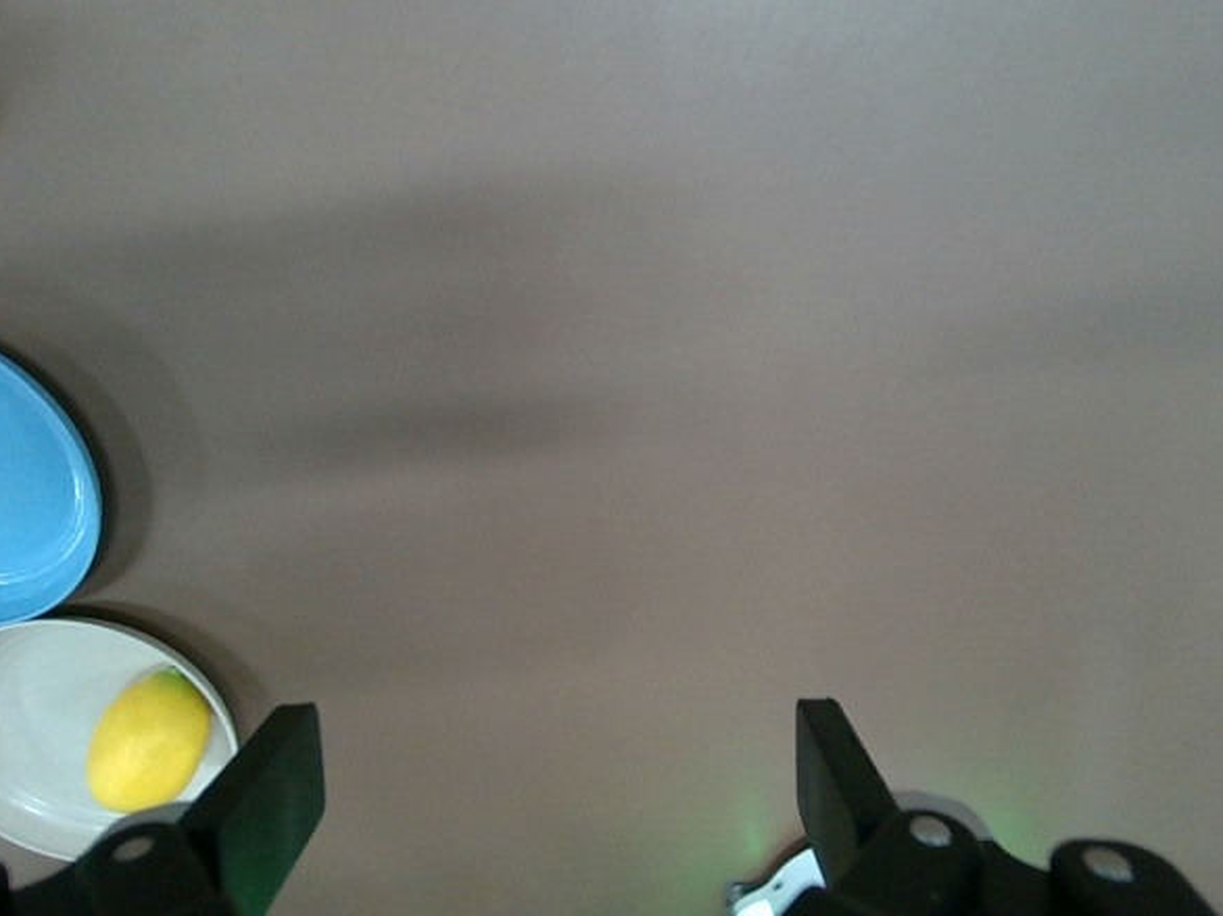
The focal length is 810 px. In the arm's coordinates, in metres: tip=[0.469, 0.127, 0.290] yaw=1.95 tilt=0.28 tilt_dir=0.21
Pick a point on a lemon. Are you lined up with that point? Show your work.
Lemon: pixel (147, 743)
Where the gripper would land: (614, 322)
Error right in the picture ~ -0.277 m
Error up in the picture ~ -0.243 m
Picture right, in the arm's axes = (cos(yaw), sin(yaw)) = (cos(1.95), sin(1.95)) = (-0.370, 0.929)
Picture up, in the arm's axes = (-sin(yaw), cos(yaw)) = (-0.929, -0.370)
Move = error right * picture right + error up * picture up = -0.277 * (-0.370, 0.929) + (-0.243) * (-0.929, -0.370) = (0.328, -0.167) m
New position = tip + move = (0.469, 0.127) + (0.328, -0.167) = (0.797, -0.040) m
Length of the move = sqrt(0.328**2 + (-0.167)**2) = 0.368 m
Lined up (within 0.02 m)? 0.368 >= 0.02, so no
